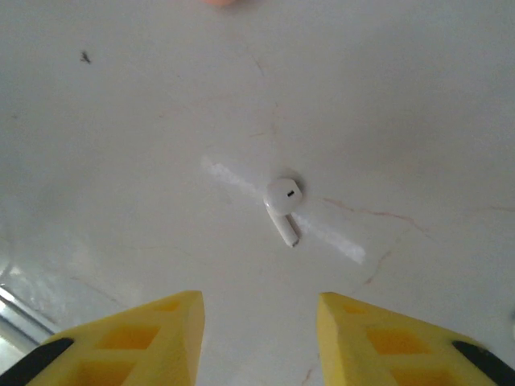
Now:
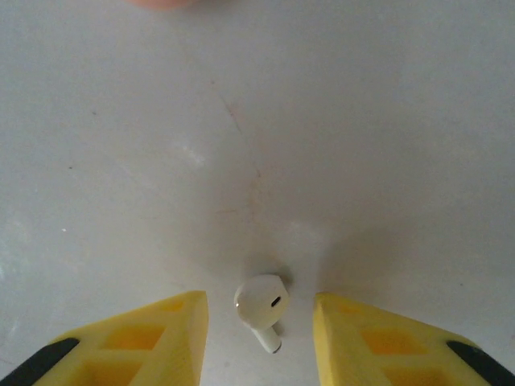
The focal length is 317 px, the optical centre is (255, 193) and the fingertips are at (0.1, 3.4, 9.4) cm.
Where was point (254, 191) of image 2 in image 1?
[274, 117]
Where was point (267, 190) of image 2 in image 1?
[283, 115]
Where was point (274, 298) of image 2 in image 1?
[290, 190]
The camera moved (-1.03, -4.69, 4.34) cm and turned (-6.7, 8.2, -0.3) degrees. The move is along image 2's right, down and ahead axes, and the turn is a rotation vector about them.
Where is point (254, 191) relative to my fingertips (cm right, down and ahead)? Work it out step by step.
Same point in image 1: (274, 117)
Lens distortion: small
With the camera's turn undone = (274, 117) rotated by (6.7, -8.2, 0.3) degrees = (229, 76)
Disparity in y = 76 − 191 = -115 px
Pixels from centre = 76 − 193 = -117 px
Depth = (focal length × move down − pixels from centre × move ahead) ÷ disparity = (317 × (-4.69) − (-117) × 4.34) ÷ (-115) = (-1486.73 − (-507.78)) ÷ (-115) = -978.95 ÷ (-115) = 8.5 cm
Right of the camera = (x − centre x) × depth ÷ focal length = (254 − 255) × 8.5 ÷ 317 = 0.0 cm
Down from the camera = (y − centre y) × depth ÷ focal length = (191 − 193) × 8.5 ÷ 317 = -0.1 cm
Offset = (right, down, depth) − fingertips = (0.0, -0.1, 8.5) − (0.1, 3.4, 9.4) = (-0.1, -3.5, -0.9) cm
Between the fingers? no
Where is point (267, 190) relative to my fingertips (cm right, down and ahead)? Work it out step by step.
Same point in image 1: (283, 115)
Lens distortion: small
With the camera's turn undone = (283, 115) rotated by (6.7, -8.2, 0.3) degrees = (238, 75)
Disparity in y = 75 − 190 = -115 px
Pixels from centre = 75 − 193 = -118 px
Depth = (focal length × move down − pixels from centre × move ahead) ÷ disparity = (317 × (-4.69) − (-118) × 4.34) ÷ (-115) = (-1486.73 − (-512.12)) ÷ (-115) = -974.61 ÷ (-115) = 8.5 cm
Right of the camera = (x − centre x) × depth ÷ focal length = (267 − 255) × 8.5 ÷ 317 = 0.3 cm
Down from the camera = (y − centre y) × depth ÷ focal length = (190 − 193) × 8.5 ÷ 317 = -0.1 cm
Offset = (right, down, depth) − fingertips = (0.3, -0.1, 8.5) − (0.1, 3.4, 9.4) = (0.2, -3.5, -0.9) cm
Between the fingers? no
